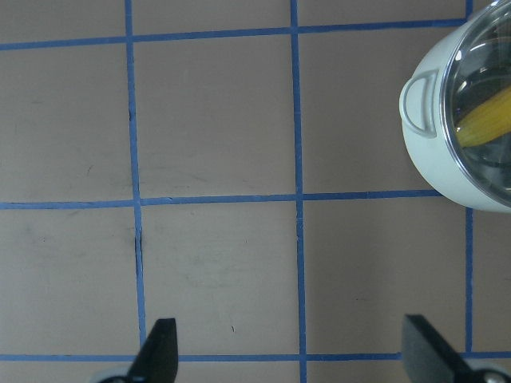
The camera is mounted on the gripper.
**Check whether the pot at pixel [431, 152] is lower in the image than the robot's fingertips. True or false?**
False.

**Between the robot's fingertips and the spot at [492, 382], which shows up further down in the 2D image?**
The spot at [492, 382] is further down in the 2D image.

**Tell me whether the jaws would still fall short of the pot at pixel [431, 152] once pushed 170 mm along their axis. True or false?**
true

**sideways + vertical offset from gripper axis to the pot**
Adjust 186 mm right and 76 mm up.

